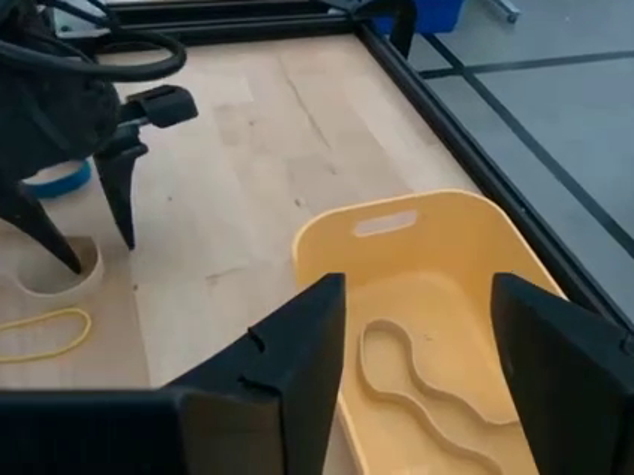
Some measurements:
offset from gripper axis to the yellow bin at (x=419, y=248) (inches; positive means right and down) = [0.9, 3.7]
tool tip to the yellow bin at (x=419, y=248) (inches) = 9.5
